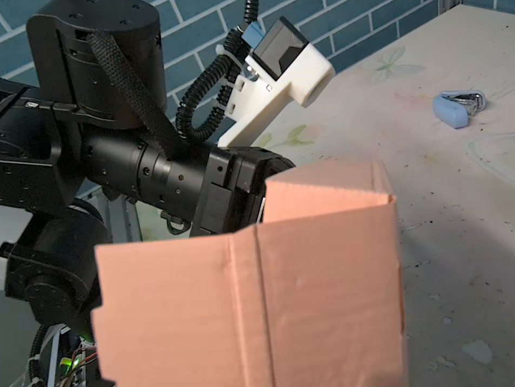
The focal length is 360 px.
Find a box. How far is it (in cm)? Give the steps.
Pixel: (261, 314)
Opposite edges: (98, 349), (403, 331)
Span in the image = sqrt((403 - 98)^2 + (349 - 331)^2) = 306 px
Real span ≈ 8.0 cm
Depth = focal length * real span / span in the image = 360 * 8.0 / 306 = 9.4 cm
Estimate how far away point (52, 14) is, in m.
0.201
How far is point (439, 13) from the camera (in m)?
0.789
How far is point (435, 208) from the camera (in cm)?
40.7
